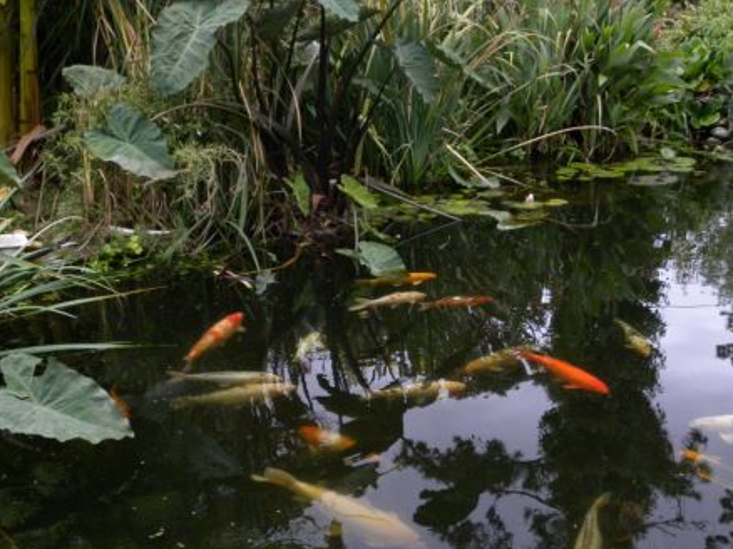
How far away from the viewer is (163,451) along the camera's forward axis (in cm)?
296

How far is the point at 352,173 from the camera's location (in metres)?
6.01

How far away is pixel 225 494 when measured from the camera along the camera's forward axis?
2.71 m

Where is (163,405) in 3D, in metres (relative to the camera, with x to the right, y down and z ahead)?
(-0.72, 0.46, 3.27)

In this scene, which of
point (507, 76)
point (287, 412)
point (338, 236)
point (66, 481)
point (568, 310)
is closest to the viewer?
point (66, 481)

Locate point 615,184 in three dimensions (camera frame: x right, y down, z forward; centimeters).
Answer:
(191, -69, 715)

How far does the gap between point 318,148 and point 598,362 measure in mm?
2374

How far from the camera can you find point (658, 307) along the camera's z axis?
4.37 m

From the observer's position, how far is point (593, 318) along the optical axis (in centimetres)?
418

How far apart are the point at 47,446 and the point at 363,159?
3784 mm

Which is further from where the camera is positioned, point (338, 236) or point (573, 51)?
point (573, 51)

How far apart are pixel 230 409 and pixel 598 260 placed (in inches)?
104

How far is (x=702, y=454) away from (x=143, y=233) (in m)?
3.20

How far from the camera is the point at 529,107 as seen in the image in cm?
748

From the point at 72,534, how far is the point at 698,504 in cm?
174

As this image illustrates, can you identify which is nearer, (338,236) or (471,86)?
(338,236)

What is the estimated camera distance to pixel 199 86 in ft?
17.3

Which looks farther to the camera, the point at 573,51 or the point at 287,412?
the point at 573,51

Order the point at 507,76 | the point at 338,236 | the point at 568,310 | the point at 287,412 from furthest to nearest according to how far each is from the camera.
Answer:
the point at 507,76, the point at 338,236, the point at 568,310, the point at 287,412

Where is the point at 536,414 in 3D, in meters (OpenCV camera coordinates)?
(0.58, 0.48, 3.19)

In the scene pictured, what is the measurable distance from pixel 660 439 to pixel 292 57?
3.23m

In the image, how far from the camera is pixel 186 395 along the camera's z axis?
132 inches

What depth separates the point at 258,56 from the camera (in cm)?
533
